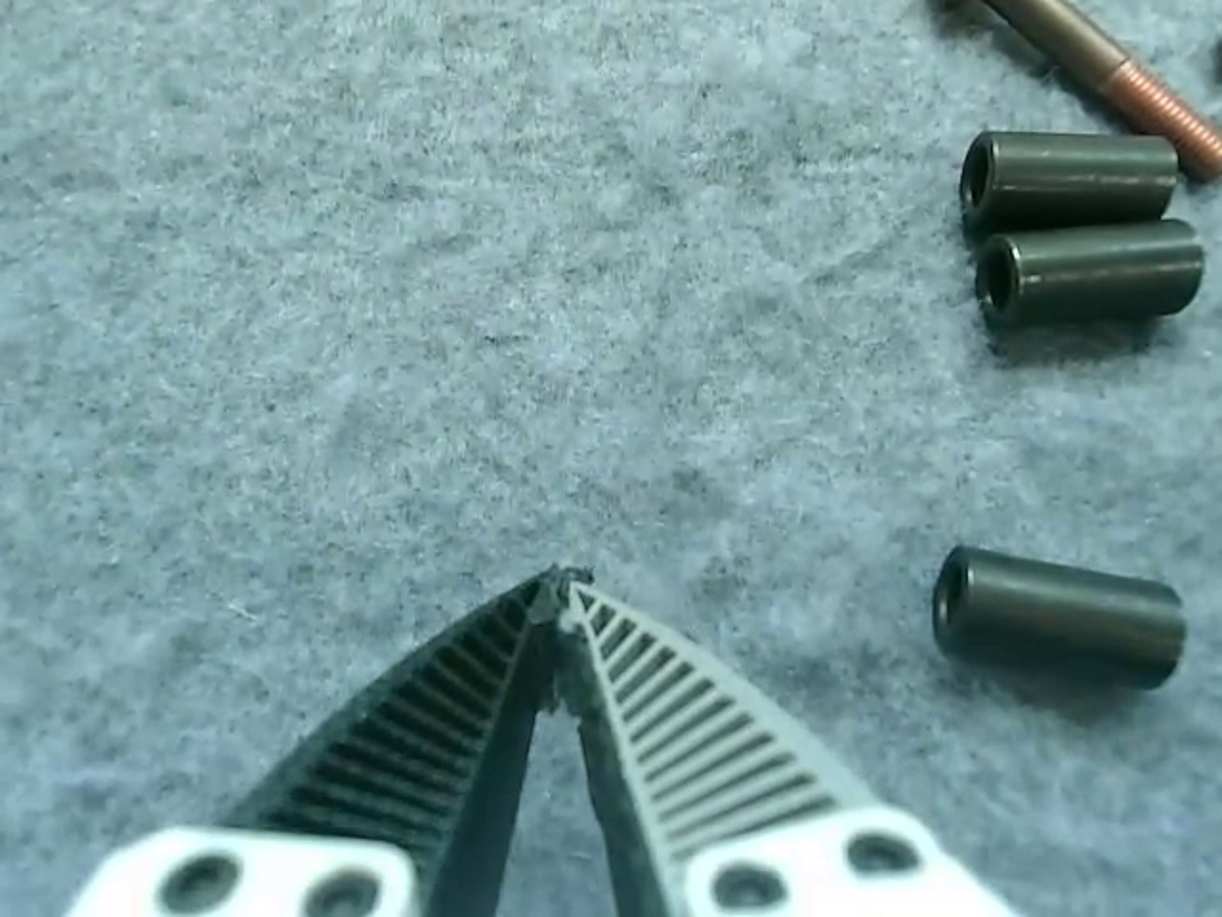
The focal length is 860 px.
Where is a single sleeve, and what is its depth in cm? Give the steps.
Pixel: (1054, 614)
Endpoints: (1049, 669), (1068, 565)
Apparent span = sqrt((1068 - 1049)^2 + (669 - 565)^2) = 106 px
Physical span ≈ 1.7 cm
Depth = focal length * physical span / apparent span = 860 * 1.7 / 106 = 13.8 cm
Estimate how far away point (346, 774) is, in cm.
8.6
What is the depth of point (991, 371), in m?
0.17
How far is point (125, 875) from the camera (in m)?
0.07
